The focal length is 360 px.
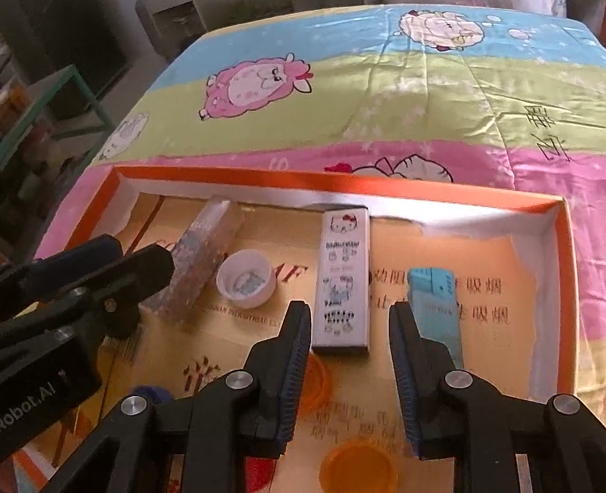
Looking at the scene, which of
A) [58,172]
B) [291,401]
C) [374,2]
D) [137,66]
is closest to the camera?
[291,401]

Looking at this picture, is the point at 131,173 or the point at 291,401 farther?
the point at 131,173

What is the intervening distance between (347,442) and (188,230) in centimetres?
13.9

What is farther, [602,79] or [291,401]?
[602,79]

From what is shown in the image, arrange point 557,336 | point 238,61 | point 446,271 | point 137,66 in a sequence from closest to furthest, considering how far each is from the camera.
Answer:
point 557,336 < point 446,271 < point 238,61 < point 137,66

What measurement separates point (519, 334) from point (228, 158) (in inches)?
8.86

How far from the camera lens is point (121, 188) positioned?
0.254 m

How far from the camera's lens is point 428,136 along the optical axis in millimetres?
218

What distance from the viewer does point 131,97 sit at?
191.7cm

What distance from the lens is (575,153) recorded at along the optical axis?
0.593 feet

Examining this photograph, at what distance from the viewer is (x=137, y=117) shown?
0.355 meters

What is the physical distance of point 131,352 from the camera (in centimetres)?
18.6

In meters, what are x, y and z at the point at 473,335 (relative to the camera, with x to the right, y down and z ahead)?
(0.074, 0.041, 0.142)

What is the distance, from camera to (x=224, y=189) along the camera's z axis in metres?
0.220

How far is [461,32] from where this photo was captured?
0.941ft

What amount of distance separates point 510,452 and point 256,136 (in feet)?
0.858

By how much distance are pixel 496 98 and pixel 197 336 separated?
0.854ft

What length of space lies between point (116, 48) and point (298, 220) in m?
2.839

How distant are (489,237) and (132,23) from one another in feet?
9.323

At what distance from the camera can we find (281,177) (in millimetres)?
192

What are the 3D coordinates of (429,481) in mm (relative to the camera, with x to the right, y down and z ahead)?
(48, 98, 117)

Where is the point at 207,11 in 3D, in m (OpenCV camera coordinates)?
(-0.533, -1.168, 1.480)

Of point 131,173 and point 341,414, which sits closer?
point 341,414
